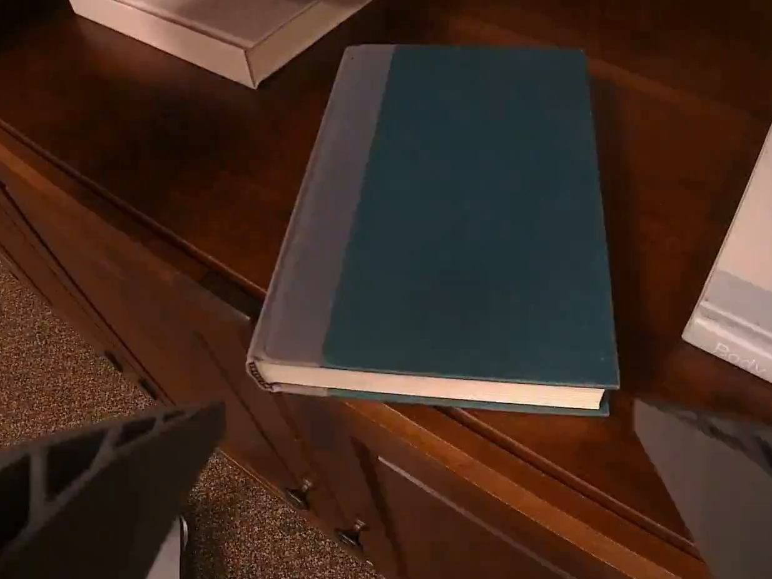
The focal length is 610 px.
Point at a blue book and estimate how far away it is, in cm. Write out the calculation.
Pixel: (442, 273)
Edge pixels: (291, 218), (604, 233)
Size in the image = sqrt((604 - 291)**2 + (233 - 218)**2) = 313 px
True size ~ 15.9 cm
Depth = focal length * true size / size in the image = 610 * 15.9 / 313 = 31.0 cm
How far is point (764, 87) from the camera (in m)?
0.380
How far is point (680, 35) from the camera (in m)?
0.391
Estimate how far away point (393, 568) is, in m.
0.653
